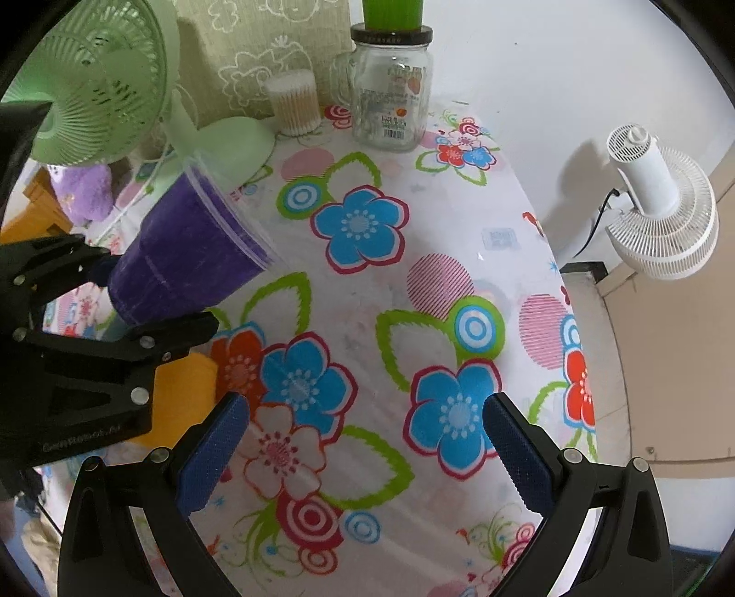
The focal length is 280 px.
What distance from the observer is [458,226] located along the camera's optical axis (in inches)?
9.18

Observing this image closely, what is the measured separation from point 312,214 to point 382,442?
7.85 inches

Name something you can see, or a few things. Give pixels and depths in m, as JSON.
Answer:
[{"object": "tablecloth", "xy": [368, 294], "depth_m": 0.215}, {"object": "cup", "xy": [184, 257], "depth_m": 0.097}]

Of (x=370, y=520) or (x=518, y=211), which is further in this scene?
(x=518, y=211)

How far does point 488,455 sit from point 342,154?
0.313 metres

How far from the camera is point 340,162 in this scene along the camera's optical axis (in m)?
0.267

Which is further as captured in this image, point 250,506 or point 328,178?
point 328,178

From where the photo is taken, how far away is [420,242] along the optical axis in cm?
22.8

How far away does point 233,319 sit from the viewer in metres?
0.214

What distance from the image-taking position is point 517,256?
22.1 cm

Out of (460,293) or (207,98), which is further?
(207,98)

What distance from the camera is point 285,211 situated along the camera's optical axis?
247mm

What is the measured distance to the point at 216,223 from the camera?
0.309 feet

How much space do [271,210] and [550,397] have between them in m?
0.296

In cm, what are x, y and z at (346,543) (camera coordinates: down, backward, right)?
(16.3, -15.2, -1.4)

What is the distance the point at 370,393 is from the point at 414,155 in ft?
0.796

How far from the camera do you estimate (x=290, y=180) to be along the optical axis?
262mm

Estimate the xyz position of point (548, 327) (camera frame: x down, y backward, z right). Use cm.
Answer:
(1.1, -19.9, 15.2)
